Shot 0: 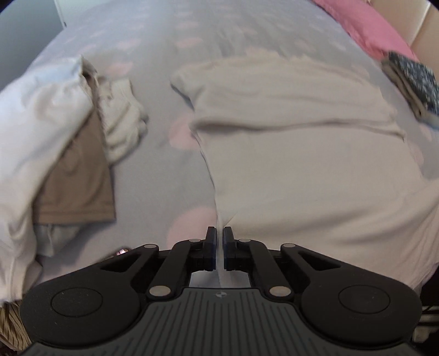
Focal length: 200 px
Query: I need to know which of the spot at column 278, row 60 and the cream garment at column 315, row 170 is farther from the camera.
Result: The spot at column 278, row 60.
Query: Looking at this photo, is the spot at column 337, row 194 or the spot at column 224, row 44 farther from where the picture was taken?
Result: The spot at column 224, row 44.
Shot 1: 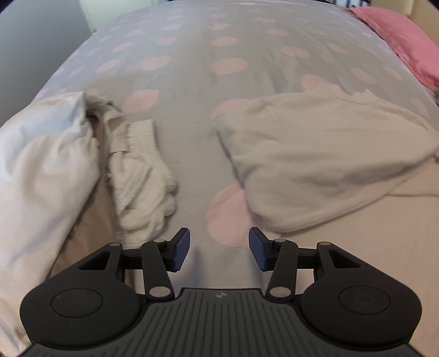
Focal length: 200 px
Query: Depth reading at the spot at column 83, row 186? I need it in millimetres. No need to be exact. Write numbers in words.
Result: One hundred sixty-eight millimetres.
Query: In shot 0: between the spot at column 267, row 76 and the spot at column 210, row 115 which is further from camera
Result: The spot at column 267, row 76.
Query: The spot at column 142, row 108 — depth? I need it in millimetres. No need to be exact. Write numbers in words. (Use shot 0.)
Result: Two hundred eighty millimetres.
